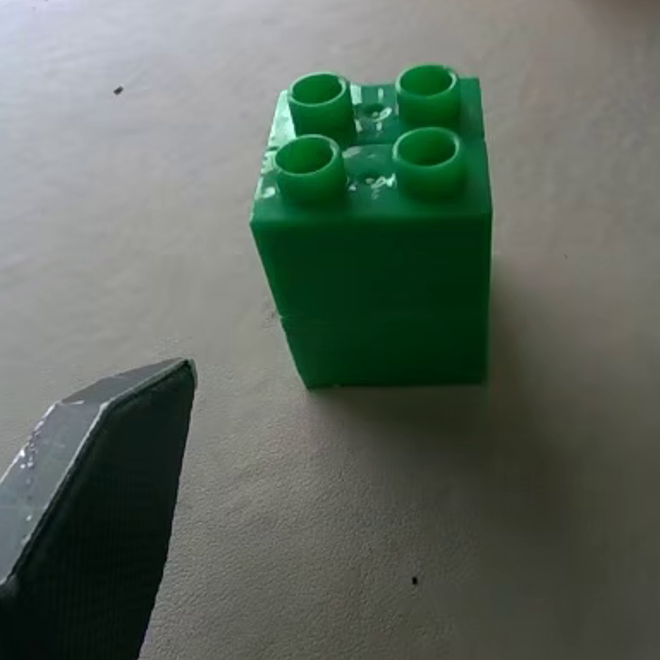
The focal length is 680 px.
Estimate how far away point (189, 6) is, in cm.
21.6
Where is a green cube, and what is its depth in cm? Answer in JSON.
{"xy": [375, 250], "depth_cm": 9.3}
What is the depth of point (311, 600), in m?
0.091
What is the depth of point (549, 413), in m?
0.106
